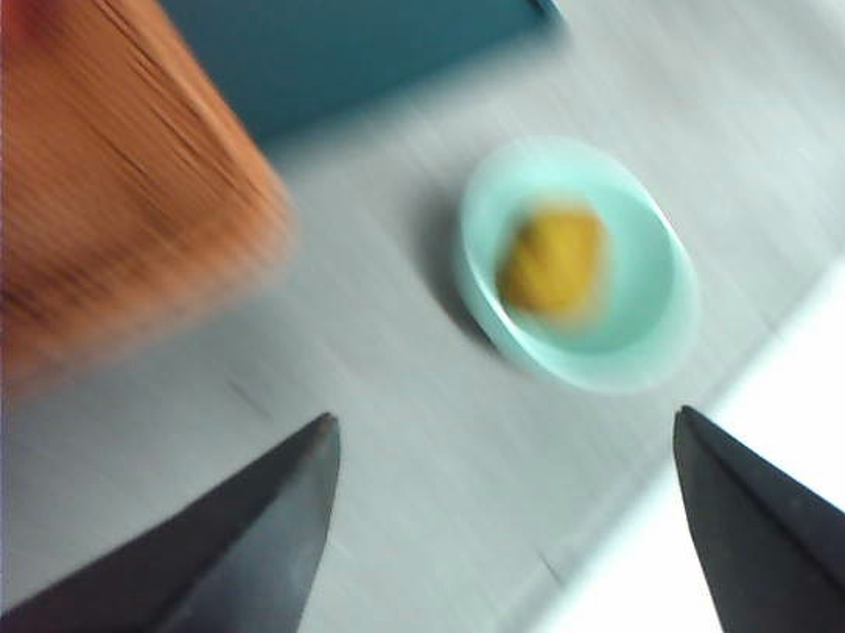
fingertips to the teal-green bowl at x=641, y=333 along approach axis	8.5 inches
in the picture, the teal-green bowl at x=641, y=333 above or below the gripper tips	above
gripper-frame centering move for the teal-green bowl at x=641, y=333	2.6 inches right / 3.5 inches down
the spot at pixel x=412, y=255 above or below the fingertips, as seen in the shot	above
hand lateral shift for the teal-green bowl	2.6 inches right
